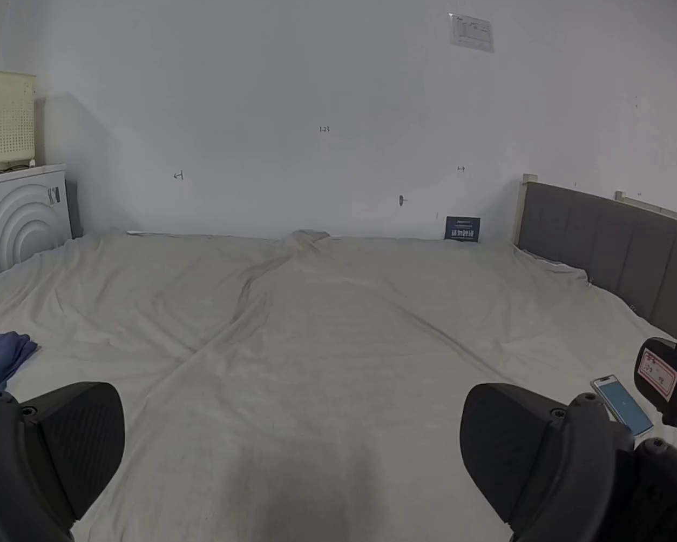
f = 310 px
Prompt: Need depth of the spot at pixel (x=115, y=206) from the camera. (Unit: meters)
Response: 1.205

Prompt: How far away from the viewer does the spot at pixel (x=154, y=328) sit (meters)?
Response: 0.535

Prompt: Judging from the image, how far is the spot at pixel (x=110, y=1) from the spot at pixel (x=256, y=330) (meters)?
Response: 1.711

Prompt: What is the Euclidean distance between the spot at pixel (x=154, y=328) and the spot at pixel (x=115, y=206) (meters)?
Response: 1.069

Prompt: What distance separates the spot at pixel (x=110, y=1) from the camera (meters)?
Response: 0.798

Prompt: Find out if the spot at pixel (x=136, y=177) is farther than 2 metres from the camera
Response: Nope

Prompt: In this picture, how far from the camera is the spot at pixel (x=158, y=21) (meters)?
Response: 0.896

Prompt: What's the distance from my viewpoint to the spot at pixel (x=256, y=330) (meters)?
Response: 0.596

